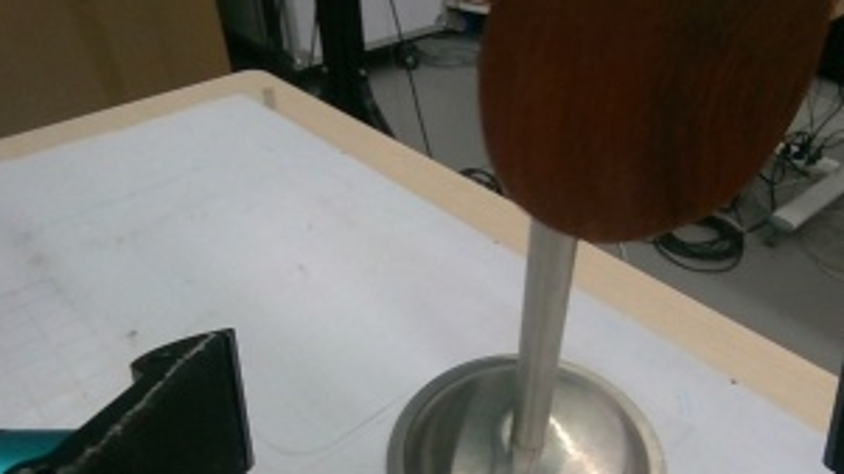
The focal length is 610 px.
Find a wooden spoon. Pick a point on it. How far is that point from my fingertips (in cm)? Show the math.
Where the fingertips would meet: at (519, 363), depth ≈ 11.2 cm
Wooden spoon: at (643, 82), depth ≈ 13.6 cm
Forward = object depth - fingertip depth = 13.6 - 11.2 = 2.4 cm
Right of the fingertips ≈ 3.0 cm
Down from the fingertips ≈ -6.1 cm
Total distance = √(forward² + right² + down²) = √(2.4² + 3.0² + (-6.1)²) = 7.2 cm
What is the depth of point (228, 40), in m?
2.295
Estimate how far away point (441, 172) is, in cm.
56.4
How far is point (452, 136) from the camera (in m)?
2.042
